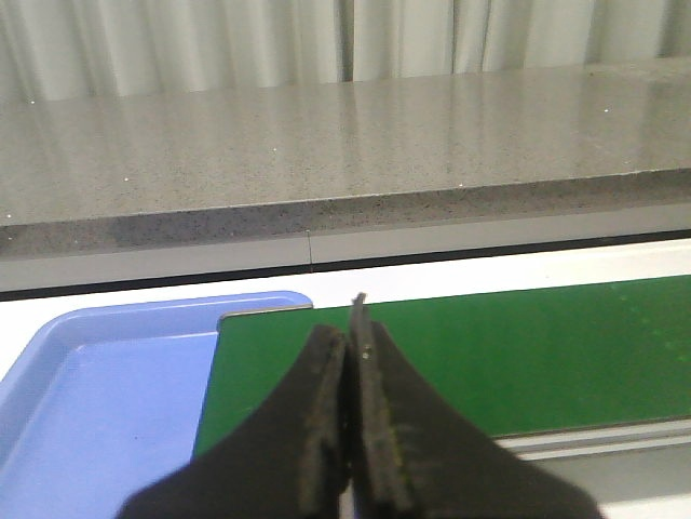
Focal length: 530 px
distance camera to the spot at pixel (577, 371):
35.8 centimetres
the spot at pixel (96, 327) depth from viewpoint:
51.1 centimetres
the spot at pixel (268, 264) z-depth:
62.0 centimetres
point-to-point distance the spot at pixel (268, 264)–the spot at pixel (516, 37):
85.1 centimetres
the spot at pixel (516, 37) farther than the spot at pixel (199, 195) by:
55.6 centimetres
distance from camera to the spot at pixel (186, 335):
51.9 centimetres
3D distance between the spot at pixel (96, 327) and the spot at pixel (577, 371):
42.0 centimetres
